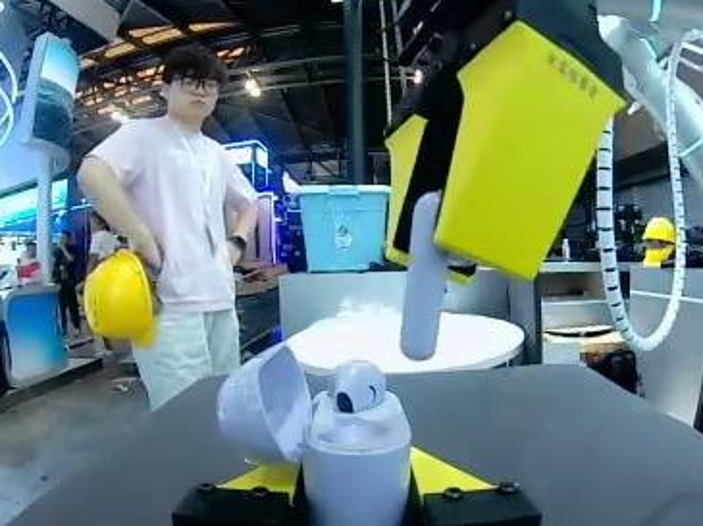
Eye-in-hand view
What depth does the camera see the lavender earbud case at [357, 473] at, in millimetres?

81

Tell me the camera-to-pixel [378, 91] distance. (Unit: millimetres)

5100

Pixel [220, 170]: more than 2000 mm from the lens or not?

No.

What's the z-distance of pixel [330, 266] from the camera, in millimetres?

1462

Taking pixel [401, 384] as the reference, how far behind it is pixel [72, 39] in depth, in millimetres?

2181

